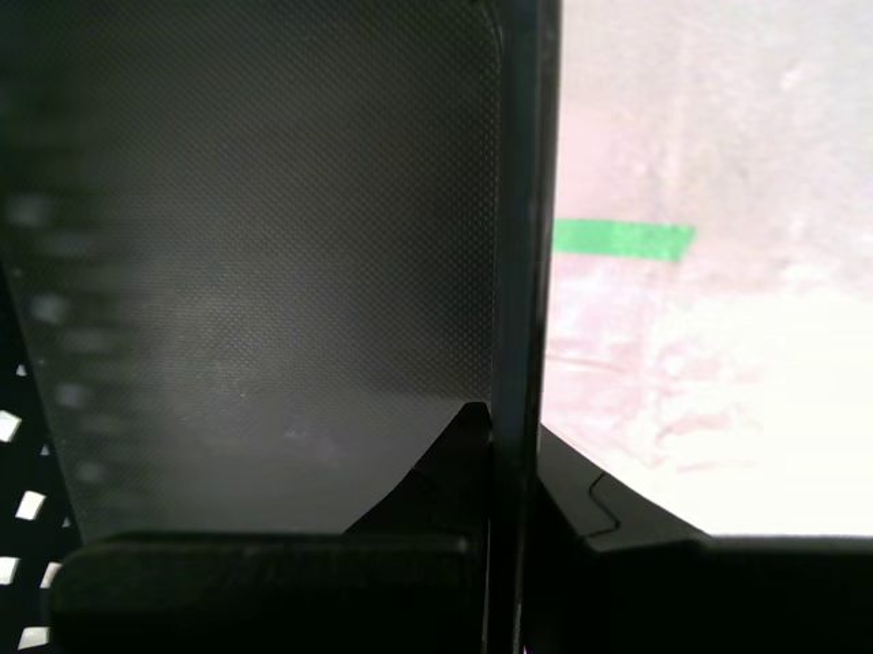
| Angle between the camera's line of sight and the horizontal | 73 deg |
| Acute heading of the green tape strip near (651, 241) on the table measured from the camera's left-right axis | 4 deg |
